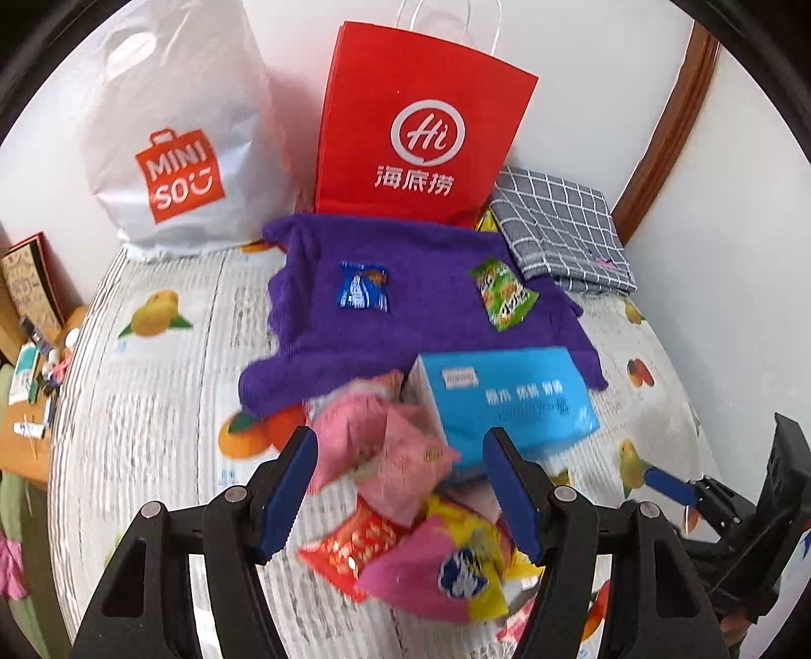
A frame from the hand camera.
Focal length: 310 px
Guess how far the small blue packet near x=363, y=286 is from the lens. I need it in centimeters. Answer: 30.5
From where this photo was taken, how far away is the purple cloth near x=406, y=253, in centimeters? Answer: 38.0
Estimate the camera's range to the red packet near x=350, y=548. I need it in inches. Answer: 6.6
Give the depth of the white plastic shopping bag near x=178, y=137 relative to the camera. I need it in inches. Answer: 7.1
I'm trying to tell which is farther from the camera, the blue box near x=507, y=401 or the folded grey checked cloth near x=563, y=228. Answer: folded grey checked cloth
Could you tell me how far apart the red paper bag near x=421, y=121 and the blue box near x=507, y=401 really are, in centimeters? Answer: 29.5
